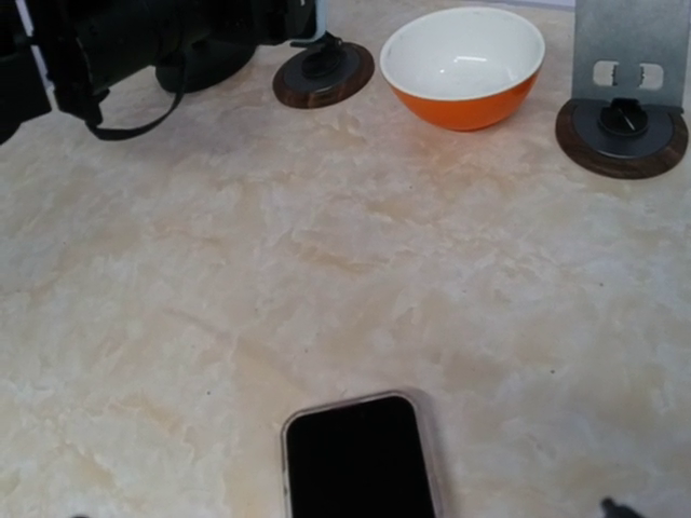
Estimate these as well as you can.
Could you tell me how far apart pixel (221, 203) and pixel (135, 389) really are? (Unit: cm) 15.6 cm.
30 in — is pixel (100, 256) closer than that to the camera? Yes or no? Yes.
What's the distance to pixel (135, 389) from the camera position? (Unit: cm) 33.6 cm.
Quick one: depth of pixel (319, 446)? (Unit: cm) 27.6 cm.
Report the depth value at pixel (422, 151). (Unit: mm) 397 mm.
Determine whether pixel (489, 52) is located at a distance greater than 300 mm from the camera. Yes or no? Yes.
